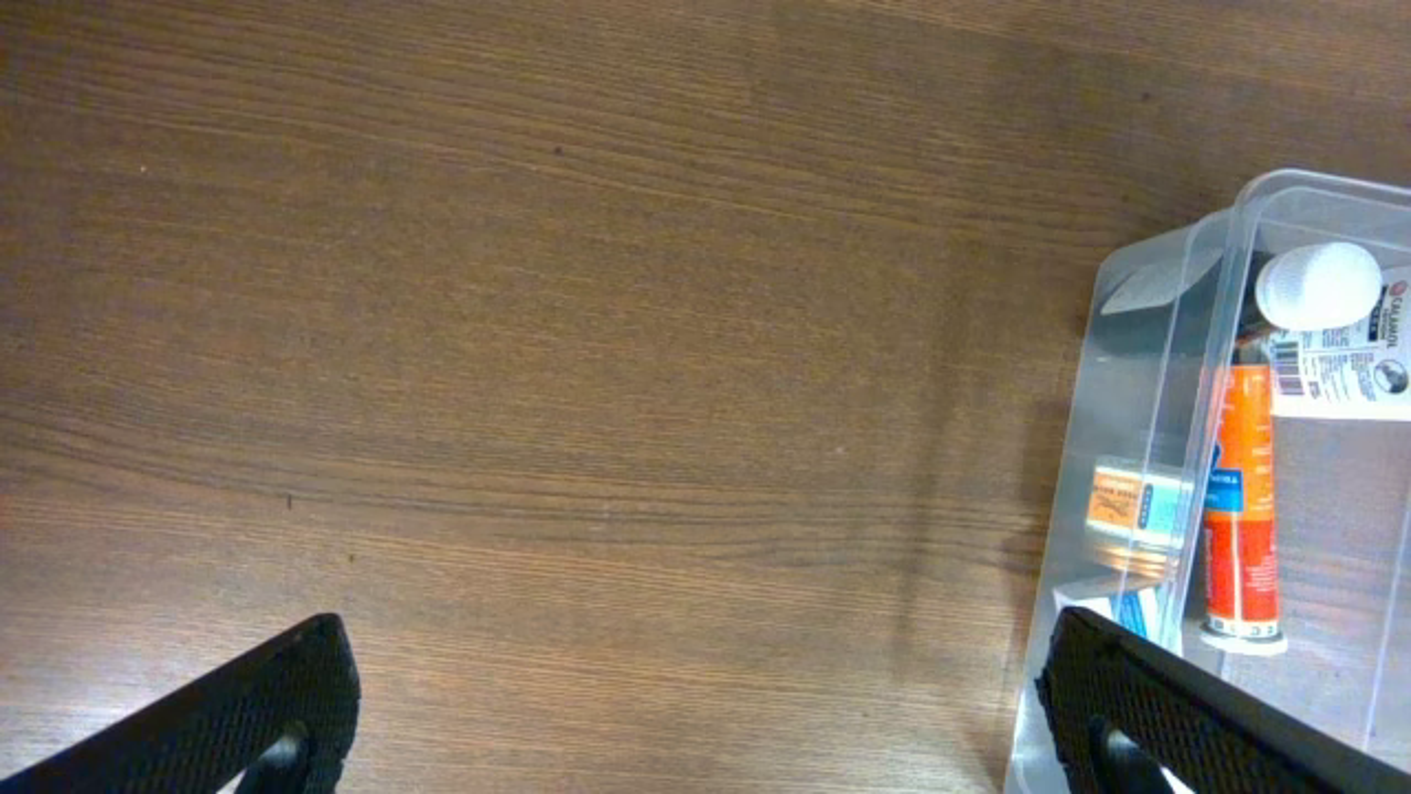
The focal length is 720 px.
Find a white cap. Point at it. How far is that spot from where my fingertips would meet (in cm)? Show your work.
Where the fingertips would meet: pixel (700, 652), depth ~ 9.5 cm
White cap: pixel (1319, 283), depth ~ 24.9 cm
Forward = object depth - fingertip depth = 24.9 - 9.5 = 15.4 cm
Right of the fingertips ~ 21.6 cm
Down from the fingertips ~ -7.4 cm
Distance = sqrt(forward**2 + right**2 + down**2) = sqrt(15.4**2 + 21.6**2 + (-7.4)**2) = 27.5 cm
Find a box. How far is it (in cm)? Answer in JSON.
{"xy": [1158, 345], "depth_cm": 30.0}
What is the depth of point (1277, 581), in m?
0.375
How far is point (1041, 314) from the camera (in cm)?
36.0
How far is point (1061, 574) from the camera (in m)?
0.353
